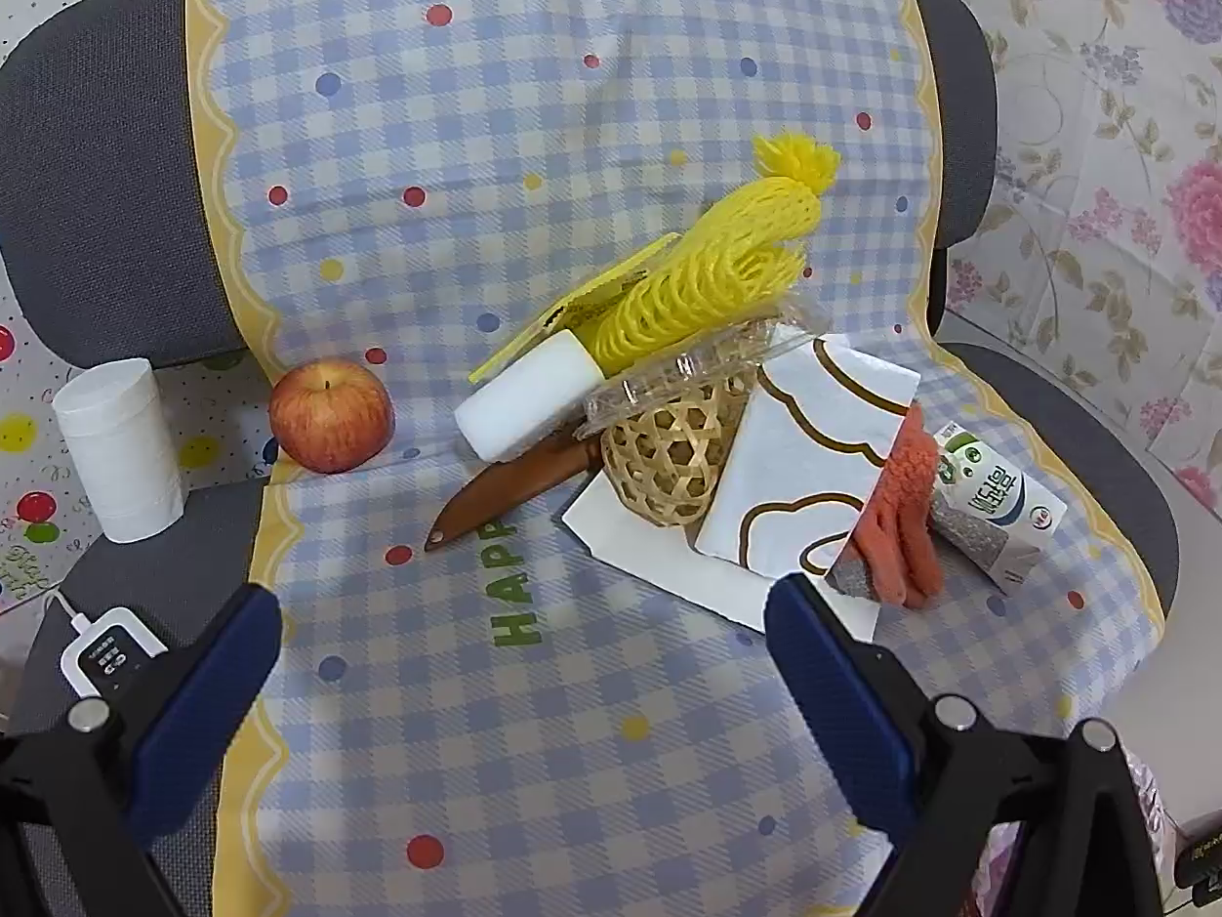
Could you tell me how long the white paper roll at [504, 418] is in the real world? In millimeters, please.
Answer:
68 millimeters.
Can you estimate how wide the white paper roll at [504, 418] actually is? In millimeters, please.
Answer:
34 millimeters.
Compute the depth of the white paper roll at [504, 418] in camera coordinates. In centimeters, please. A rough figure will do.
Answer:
27 centimeters.
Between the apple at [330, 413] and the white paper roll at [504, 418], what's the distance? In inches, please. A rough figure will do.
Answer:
6 inches.
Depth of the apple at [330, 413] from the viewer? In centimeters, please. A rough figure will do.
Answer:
37 centimeters.
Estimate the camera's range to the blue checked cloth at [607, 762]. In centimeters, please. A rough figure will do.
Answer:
22 centimeters.
